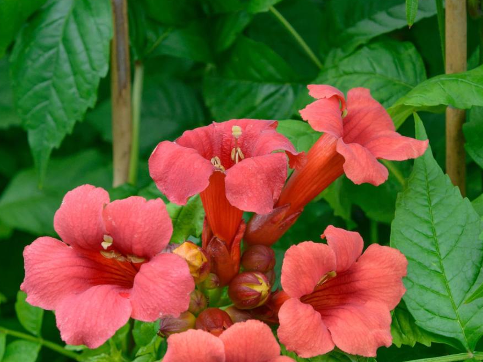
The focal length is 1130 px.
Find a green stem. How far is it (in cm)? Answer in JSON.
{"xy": [135, 120], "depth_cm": 68.1}
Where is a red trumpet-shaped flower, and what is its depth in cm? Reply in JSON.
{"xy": [335, 155], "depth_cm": 50.5}
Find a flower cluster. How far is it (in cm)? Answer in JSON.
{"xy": [231, 265], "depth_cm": 51.3}
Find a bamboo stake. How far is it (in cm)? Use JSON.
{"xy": [455, 57], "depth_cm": 56.3}
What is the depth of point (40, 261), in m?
0.478
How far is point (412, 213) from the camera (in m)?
0.504
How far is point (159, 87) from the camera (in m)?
0.795
